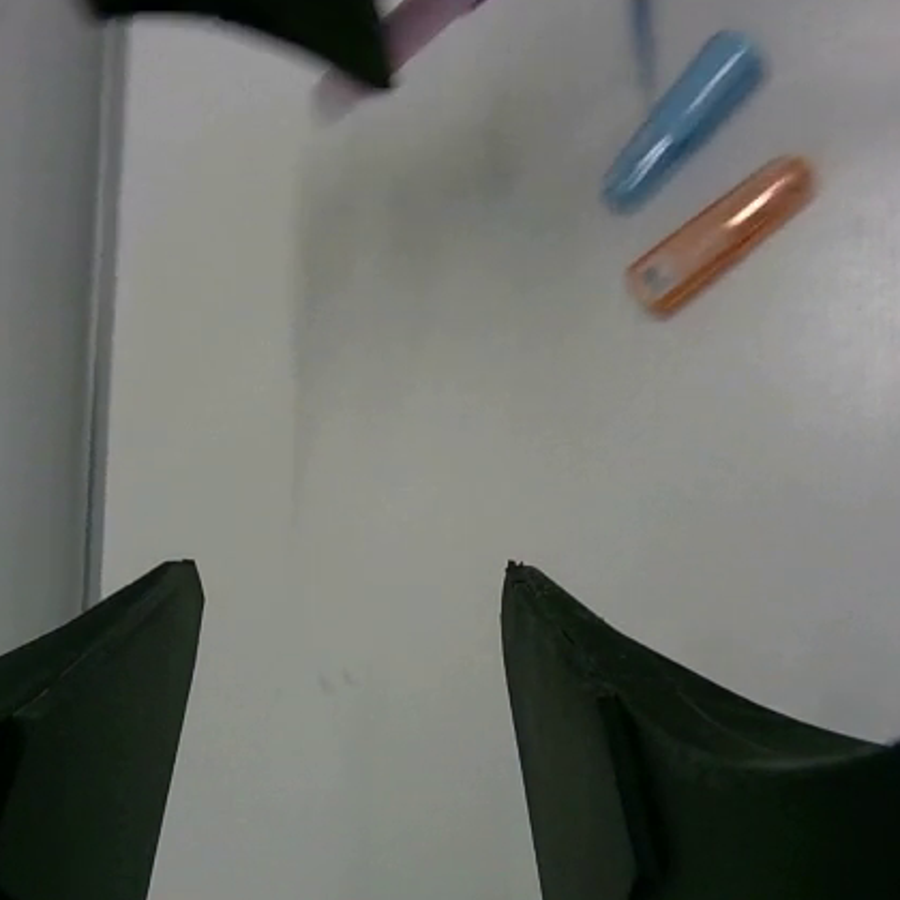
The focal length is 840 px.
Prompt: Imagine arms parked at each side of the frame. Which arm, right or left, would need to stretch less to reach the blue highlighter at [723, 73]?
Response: right

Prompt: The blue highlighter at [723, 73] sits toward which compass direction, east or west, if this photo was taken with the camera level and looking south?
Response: west

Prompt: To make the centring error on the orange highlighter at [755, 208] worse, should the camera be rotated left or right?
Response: left

